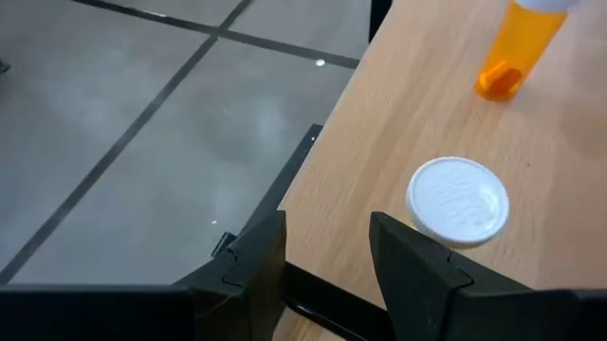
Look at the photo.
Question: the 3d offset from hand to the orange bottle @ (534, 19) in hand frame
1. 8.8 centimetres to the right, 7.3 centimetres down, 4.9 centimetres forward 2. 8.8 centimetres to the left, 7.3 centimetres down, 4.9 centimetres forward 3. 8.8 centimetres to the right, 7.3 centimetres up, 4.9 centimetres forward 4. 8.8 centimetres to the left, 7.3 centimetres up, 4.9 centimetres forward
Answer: 3

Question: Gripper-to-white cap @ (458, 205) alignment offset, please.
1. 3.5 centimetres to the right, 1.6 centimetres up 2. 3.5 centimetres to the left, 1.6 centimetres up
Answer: 1

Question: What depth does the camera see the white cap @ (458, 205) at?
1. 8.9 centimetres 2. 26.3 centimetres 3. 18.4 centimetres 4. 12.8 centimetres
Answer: 1

